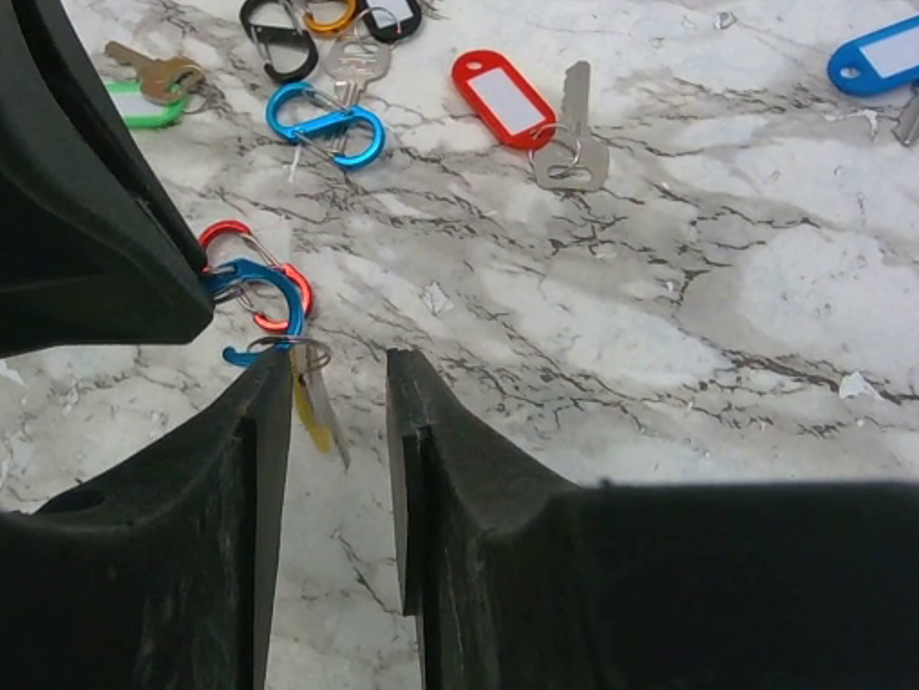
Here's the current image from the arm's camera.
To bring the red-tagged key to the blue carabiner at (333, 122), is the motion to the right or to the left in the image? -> left
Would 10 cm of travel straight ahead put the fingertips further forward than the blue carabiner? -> no
